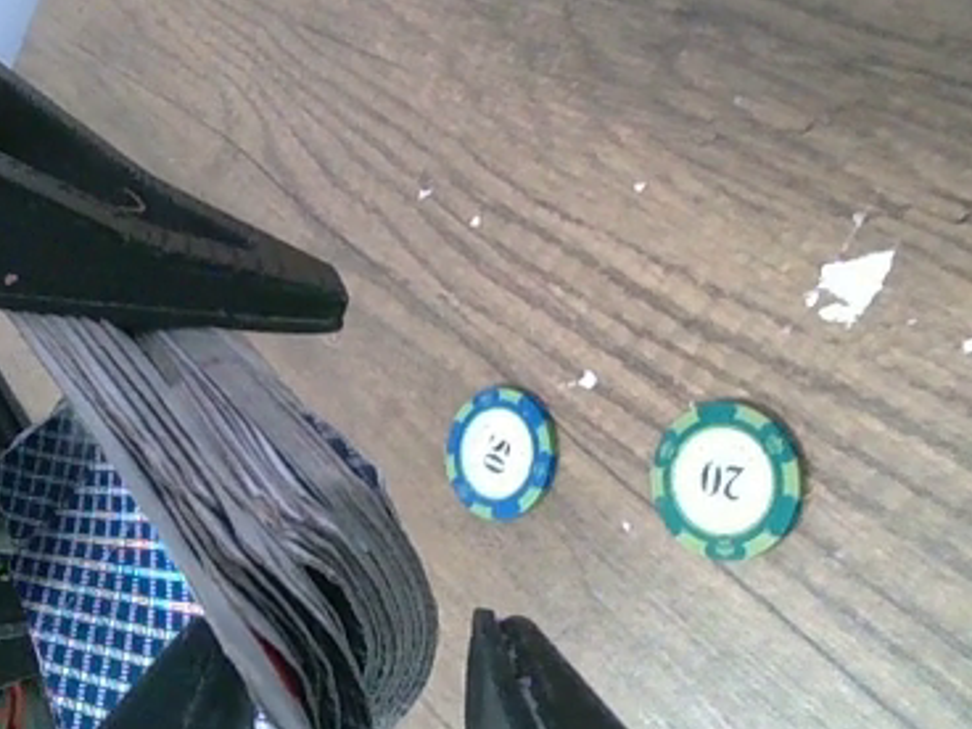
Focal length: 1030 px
Input: Estimate the teal chip at (x=725, y=476)'s real width, not how big it looks in the image.
Output: 1.5 inches
Input: The blue chip at (x=503, y=450) — depth?
Output: 12.3 inches
Input: So how far away from us is the fanned deck at (x=297, y=516) in this picture?
Output: 4.1 inches
Input: Estimate the real-world distance between the fanned deck at (x=297, y=516) and the teal chip at (x=725, y=476).
Output: 7.4 inches
